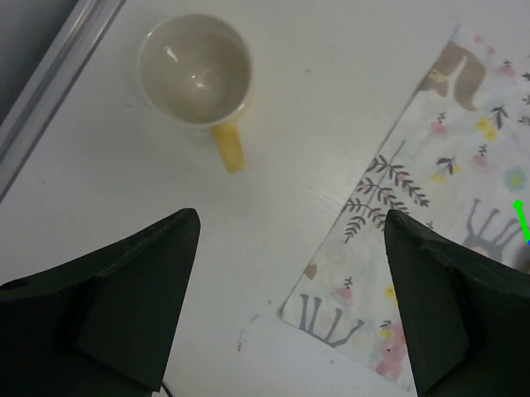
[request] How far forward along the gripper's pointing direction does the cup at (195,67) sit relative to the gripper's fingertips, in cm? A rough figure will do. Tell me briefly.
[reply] Roughly 20 cm.
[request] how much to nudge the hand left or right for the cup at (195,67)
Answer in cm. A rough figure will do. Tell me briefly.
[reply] For the cup at (195,67): 9 cm left.
